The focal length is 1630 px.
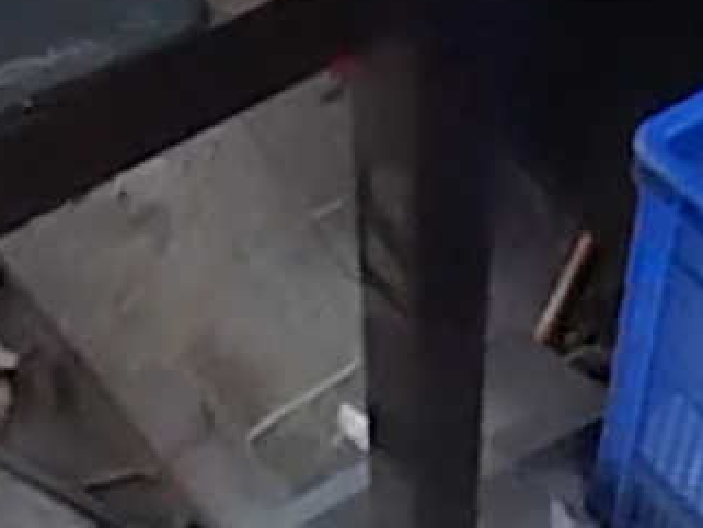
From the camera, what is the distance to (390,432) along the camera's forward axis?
0.997 metres

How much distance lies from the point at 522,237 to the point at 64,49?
1.260 meters

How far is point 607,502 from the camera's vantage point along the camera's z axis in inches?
63.41

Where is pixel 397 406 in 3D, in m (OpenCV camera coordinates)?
(0.028, 0.084, 0.973)

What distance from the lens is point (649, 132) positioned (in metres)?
1.259

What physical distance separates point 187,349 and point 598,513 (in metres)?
0.569

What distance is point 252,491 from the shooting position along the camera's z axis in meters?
1.635

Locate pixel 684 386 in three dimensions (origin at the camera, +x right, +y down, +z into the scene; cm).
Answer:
(30.1, 11.1, 146.8)

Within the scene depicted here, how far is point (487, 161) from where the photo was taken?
1.682m

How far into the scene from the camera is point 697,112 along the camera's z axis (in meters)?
1.267

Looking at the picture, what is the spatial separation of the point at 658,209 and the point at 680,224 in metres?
0.058

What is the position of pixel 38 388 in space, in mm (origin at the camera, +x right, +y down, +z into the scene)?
(-353, 140, 1862)

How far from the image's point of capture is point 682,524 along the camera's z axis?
1.538m

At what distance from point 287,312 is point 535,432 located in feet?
1.403

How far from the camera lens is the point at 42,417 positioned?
1.860m

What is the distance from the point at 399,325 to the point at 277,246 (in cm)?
107.8

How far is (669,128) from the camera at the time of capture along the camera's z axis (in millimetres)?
1263
